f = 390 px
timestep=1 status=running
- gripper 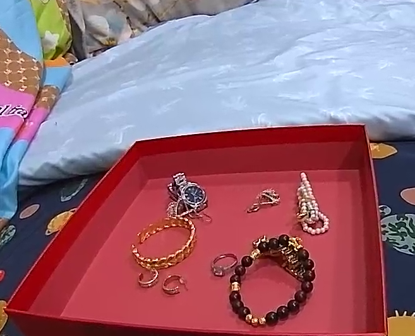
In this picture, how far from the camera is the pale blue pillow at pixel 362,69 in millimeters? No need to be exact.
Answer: Approximately 554 mm
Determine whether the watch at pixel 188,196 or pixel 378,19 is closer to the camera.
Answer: The watch at pixel 188,196
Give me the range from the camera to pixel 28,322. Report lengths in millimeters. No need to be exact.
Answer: Approximately 228 mm
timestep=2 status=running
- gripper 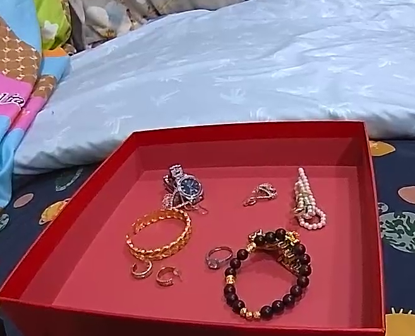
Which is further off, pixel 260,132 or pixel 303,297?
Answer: Pixel 260,132
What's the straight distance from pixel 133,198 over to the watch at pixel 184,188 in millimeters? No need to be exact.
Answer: Approximately 62 mm
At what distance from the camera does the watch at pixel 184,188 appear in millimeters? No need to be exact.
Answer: Approximately 361 mm
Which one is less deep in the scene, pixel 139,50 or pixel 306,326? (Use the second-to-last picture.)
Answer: Pixel 306,326
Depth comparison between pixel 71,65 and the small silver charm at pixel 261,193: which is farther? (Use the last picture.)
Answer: Pixel 71,65
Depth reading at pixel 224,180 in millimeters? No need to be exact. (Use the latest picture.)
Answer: Approximately 384 mm
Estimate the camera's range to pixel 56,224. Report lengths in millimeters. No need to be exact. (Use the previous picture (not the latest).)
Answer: Approximately 416 mm
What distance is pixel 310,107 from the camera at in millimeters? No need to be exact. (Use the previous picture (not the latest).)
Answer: Approximately 437 mm
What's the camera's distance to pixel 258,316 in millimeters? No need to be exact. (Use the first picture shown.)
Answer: Approximately 238 mm
